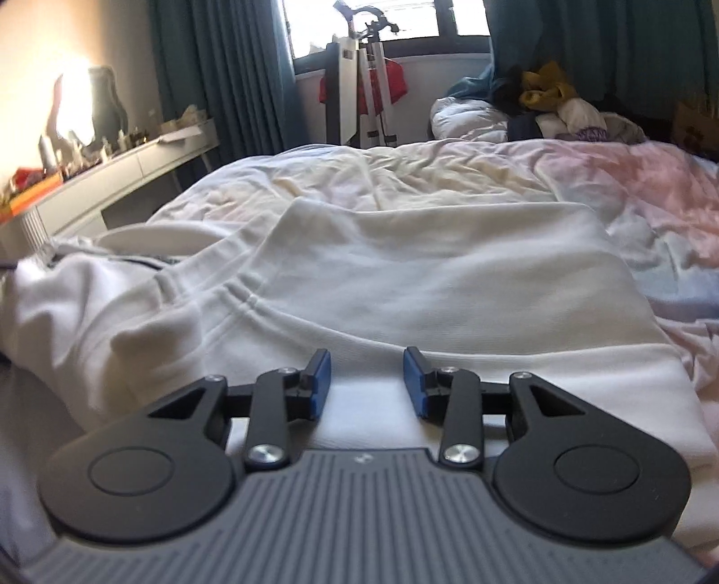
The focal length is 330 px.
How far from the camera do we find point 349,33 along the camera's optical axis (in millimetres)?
1049

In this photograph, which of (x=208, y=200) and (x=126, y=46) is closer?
(x=208, y=200)

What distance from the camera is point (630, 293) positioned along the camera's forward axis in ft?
0.532

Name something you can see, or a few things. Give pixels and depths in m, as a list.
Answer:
- bed (629,180): 0.359 m

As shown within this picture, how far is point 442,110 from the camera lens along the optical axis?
1091 mm

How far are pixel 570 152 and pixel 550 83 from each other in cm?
78.6

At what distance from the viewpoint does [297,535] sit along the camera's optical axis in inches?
1.46

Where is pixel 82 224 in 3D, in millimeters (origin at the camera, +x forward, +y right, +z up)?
(836, -982, 191)

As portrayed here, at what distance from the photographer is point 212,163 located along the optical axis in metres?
1.640

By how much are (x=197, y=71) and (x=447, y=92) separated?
1378 mm

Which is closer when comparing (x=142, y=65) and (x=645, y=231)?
(x=645, y=231)

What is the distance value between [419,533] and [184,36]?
85.55 inches

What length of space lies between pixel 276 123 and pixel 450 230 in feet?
5.138

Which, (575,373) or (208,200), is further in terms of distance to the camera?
(208,200)

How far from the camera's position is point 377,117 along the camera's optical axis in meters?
1.309

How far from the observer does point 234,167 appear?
1.935 feet

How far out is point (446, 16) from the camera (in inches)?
48.41

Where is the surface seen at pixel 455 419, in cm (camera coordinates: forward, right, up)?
(6.9, 2.0, -3.2)
